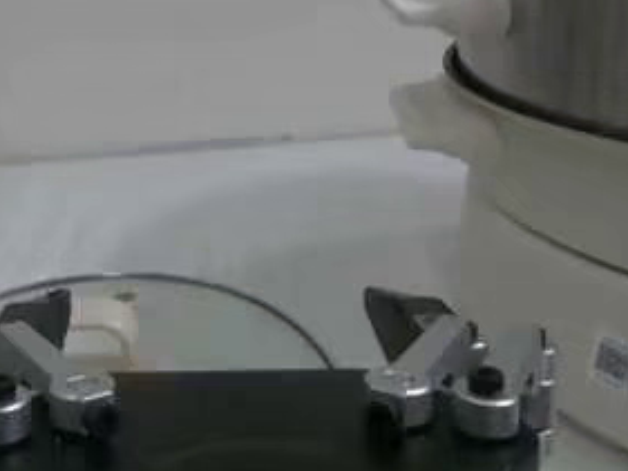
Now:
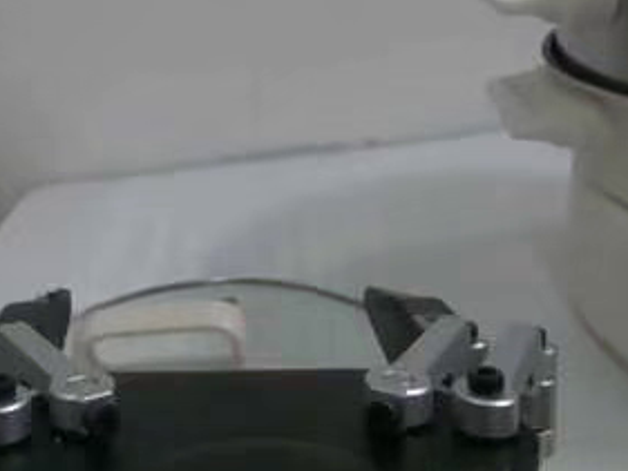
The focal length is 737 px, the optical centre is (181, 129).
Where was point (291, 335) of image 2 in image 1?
[188, 334]
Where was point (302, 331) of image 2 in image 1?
[199, 330]
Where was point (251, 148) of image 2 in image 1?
[164, 140]
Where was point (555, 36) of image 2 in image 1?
[456, 49]
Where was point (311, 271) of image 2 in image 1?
[213, 268]
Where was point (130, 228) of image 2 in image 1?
[35, 218]
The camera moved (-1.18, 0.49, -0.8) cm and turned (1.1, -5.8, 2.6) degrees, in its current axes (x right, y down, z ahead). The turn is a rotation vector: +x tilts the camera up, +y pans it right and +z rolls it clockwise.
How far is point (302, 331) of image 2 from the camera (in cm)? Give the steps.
Match in image 1: (199, 330)
Lens distortion: small
Corrected for the turn = (199, 330) rotated by (-1.1, 5.8, -2.6) degrees = (284, 344)
Parallax in x = 284 - 302 = -18 px
Pixels from centre = 284 - 181 = 103 px
Depth = (focal length * move right - pixels from centre * move ahead) / parallax = (737 * (-1.18) - 103 * (-0.8)) / (-18) = (-869.66 - (-82.4)) / (-18) = -787.26 / (-18) = 43.7 cm
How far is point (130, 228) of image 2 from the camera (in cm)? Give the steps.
Match in image 1: (35, 218)
Lens distortion: small
Corrected for the turn = (35, 218) rotated by (-1.1, 5.8, -2.6) degrees = (115, 236)
Parallax in x = 115 - 130 = -15 px
Pixels from centre = 115 - 181 = -66 px
Depth = (focal length * move right - pixels from centre * move ahead) / parallax = (737 * (-1.18) - (-66) * (-0.8)) / (-15) = (-869.66 - 52.8) / (-15) = -922.46 / (-15) = 61.5 cm
